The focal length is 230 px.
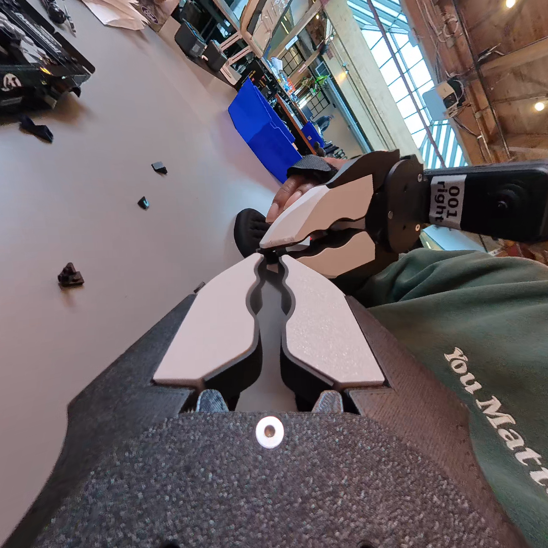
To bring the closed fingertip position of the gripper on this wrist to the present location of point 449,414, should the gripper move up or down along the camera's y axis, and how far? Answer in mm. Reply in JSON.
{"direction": "down", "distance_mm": 44}

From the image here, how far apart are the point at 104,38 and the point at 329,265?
442 mm

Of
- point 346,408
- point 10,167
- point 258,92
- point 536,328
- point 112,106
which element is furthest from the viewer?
point 258,92

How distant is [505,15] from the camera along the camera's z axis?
111.35 inches

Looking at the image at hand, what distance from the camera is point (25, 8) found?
18.3cm

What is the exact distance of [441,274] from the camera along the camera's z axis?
1.039 ft

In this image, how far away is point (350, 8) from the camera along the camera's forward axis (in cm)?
469.8

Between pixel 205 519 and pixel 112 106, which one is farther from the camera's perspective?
pixel 112 106

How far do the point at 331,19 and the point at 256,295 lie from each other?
7.348 meters

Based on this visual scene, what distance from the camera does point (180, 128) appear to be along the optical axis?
0.357 meters

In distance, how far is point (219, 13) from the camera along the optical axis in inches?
104.88

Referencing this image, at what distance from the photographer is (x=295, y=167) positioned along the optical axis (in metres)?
0.174

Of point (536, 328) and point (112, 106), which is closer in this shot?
point (536, 328)

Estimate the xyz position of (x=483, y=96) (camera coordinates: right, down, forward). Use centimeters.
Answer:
(330.2, -279.4, 362.2)

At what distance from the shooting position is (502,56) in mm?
3116

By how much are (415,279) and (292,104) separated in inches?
162.49

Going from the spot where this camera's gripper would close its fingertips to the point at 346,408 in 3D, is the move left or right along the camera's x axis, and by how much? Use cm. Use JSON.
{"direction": "right", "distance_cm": 2.0}

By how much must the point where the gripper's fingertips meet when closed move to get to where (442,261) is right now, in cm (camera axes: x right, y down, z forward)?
(24.7, -0.9, 19.3)

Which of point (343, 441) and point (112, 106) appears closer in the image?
point (343, 441)

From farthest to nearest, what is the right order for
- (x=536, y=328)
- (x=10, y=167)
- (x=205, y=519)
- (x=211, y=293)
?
(x=536, y=328), (x=10, y=167), (x=211, y=293), (x=205, y=519)

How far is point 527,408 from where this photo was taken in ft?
0.583

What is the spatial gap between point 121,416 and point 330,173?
6.61 inches

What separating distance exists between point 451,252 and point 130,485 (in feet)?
1.434

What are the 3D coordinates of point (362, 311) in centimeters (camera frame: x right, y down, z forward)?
(3.3, 1.4, 8.7)

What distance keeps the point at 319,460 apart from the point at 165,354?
5.0 centimetres

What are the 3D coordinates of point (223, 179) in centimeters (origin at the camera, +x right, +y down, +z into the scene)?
(-8.6, -16.0, 39.0)

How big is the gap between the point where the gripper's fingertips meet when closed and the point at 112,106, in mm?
274
